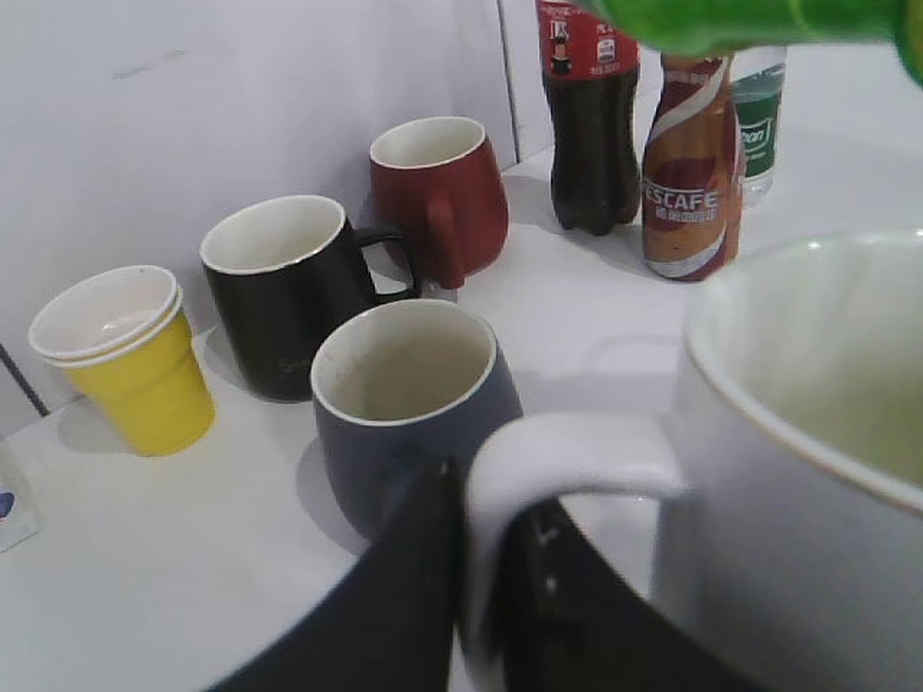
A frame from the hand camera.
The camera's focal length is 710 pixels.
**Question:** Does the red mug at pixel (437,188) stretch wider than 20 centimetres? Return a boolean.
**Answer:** False

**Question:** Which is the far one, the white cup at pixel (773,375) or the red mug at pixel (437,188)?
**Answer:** red mug

